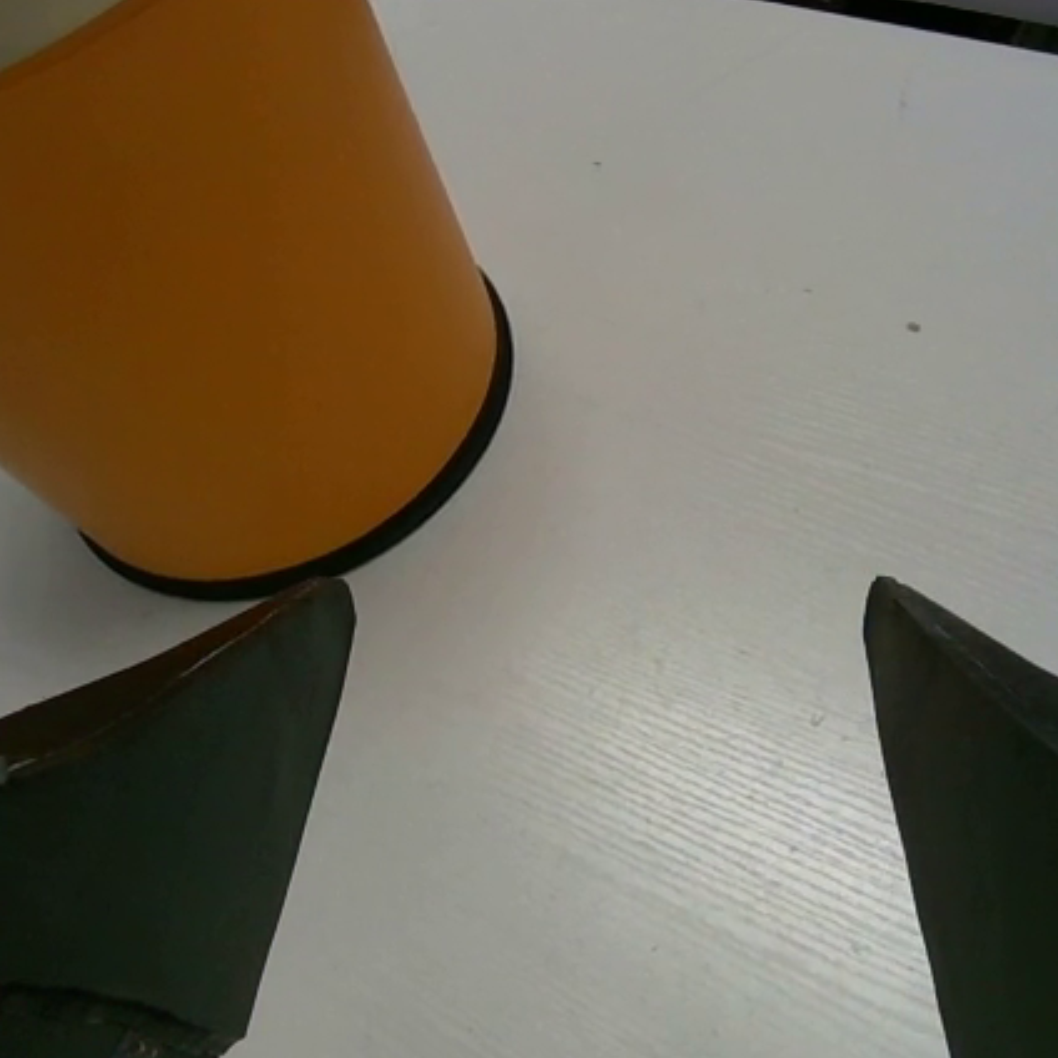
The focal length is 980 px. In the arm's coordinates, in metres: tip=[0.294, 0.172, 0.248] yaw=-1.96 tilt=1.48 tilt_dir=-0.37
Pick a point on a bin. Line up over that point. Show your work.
Bin: pixel (148, 258)
Spot straight below the gripper: (722, 909)
Gap right in the image ≈ -0.151 m
Gap up in the image ≈ 0.148 m
Image right, in the arm's axes = (cos(yaw), sin(yaw)) = (cos(-1.96), sin(-1.96)) = (-0.379, -0.925)
Image up, in the arm's axes = (-sin(yaw), cos(yaw)) = (0.925, -0.379)
Move = gap right · image right + gap up · image up = -0.151 · (-0.379, -0.925) + 0.148 · (0.925, -0.379) = (0.194, 0.084) m
Goal = tip + move = (0.294, 0.172) + (0.194, 0.084) = (0.488, 0.256) m
Length of the move = √(0.194² + 0.084²) = 0.211 m
Already lined up (within 0.02 m)? 0.211 ≥ 0.02, so no
